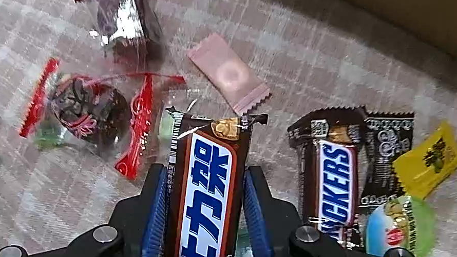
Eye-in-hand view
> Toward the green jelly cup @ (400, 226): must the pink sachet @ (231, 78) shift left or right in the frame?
right
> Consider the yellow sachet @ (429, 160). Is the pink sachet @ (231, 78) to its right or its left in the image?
left
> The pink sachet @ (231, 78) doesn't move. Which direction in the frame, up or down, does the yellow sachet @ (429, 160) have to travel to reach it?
up
